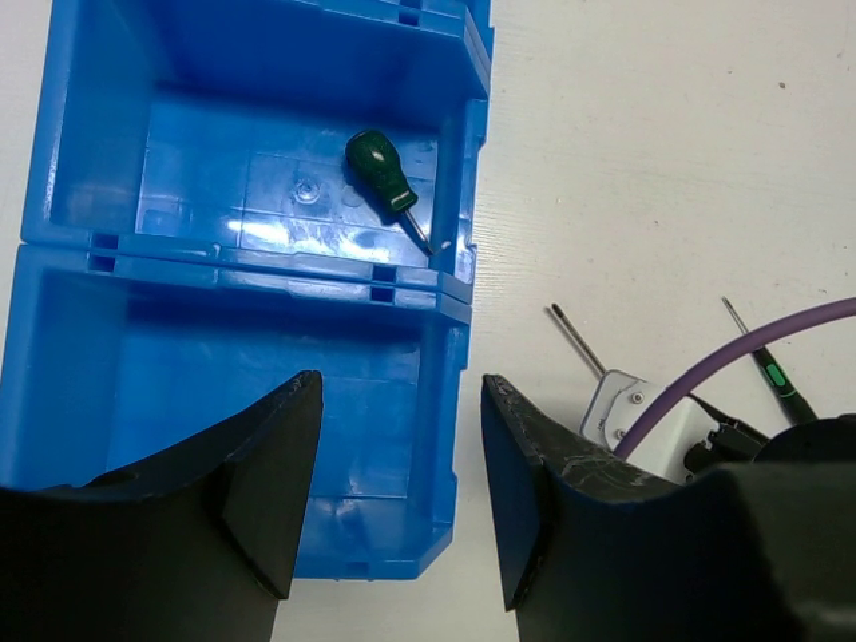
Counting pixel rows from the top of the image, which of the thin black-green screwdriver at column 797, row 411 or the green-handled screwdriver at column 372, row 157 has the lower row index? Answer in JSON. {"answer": "the green-handled screwdriver"}
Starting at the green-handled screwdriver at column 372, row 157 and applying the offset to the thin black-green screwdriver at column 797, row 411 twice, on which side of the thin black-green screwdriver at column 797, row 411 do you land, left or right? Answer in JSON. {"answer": "right"}
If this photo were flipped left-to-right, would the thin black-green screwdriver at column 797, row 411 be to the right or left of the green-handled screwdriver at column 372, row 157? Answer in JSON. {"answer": "left"}
